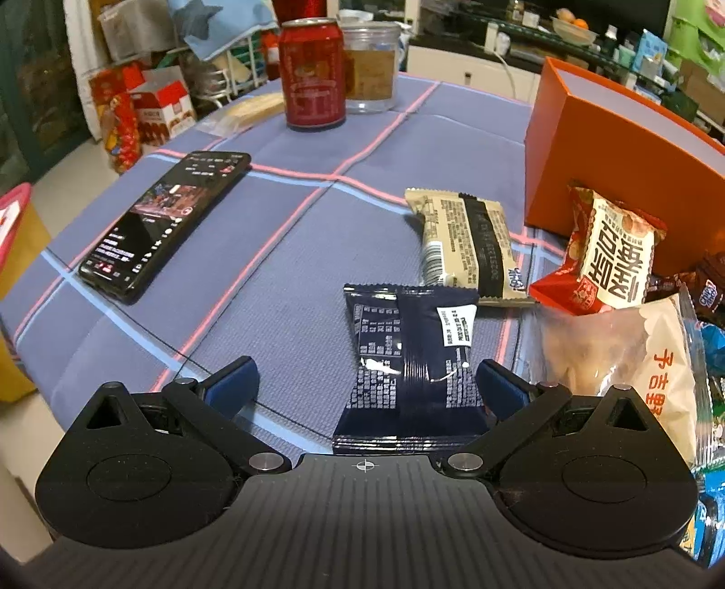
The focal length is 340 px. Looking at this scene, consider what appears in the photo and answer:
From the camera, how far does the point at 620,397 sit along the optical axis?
7.3cm

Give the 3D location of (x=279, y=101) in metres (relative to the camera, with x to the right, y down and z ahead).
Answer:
(-0.107, -0.216, 0.350)

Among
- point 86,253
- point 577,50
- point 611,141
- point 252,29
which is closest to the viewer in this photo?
point 611,141

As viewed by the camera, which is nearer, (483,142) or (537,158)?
(537,158)

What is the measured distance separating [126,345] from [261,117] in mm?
288

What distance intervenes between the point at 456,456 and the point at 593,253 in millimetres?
150

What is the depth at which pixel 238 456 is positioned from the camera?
0.060m

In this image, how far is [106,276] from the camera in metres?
0.175

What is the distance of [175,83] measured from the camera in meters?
0.976

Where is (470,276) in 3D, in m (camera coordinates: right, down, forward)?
(0.051, -0.004, 0.167)

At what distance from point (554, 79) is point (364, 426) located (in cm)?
25.2

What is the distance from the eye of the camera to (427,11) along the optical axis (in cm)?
119.5

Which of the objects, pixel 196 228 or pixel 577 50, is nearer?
pixel 196 228

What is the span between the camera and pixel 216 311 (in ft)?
0.566

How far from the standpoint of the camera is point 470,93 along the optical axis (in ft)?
1.359

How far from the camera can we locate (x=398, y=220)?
0.727 ft

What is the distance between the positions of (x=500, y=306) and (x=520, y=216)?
0.312ft

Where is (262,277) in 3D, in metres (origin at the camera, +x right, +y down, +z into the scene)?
(-0.062, -0.004, 0.189)

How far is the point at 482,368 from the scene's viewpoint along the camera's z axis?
0.431ft

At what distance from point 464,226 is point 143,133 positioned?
4.978ft

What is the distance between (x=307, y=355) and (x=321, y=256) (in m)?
0.066

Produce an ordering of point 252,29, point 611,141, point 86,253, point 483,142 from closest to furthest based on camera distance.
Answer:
1. point 611,141
2. point 86,253
3. point 483,142
4. point 252,29

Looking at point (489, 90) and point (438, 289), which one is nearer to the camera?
point (438, 289)
